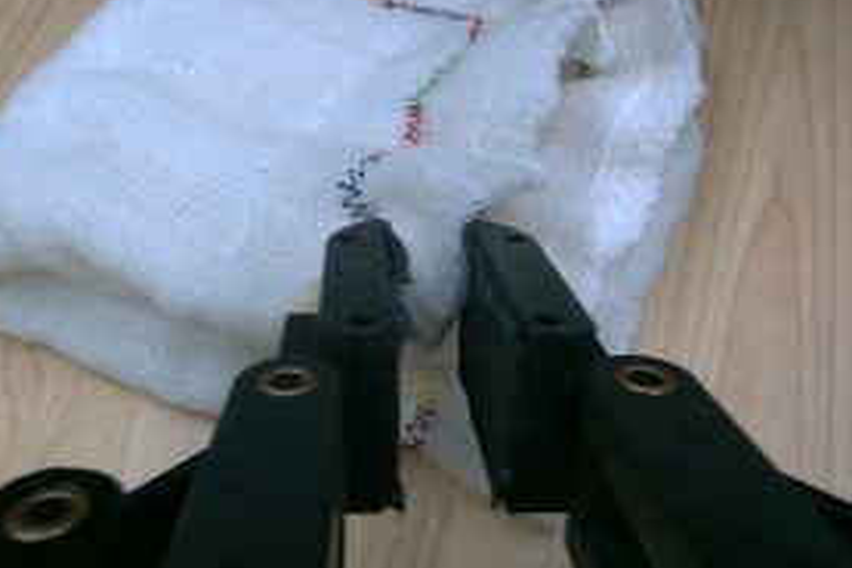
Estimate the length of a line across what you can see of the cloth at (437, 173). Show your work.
Real span ≈ 13.8 cm
Edge pixels: (40, 68), (667, 234)
Span in the image = √((667 - 40)² + (234 - 68)²) = 649 px
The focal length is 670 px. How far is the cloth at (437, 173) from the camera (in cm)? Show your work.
Distance from the camera = focal length · real span / span in the image = 670 · 13.8 / 649 = 14.2 cm
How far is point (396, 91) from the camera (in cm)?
13.1
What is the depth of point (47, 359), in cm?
15.4
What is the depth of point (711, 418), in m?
0.067
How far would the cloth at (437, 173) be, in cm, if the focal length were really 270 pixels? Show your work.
Distance from the camera = focal length · real span / span in the image = 270 · 13.8 / 649 = 5.7 cm
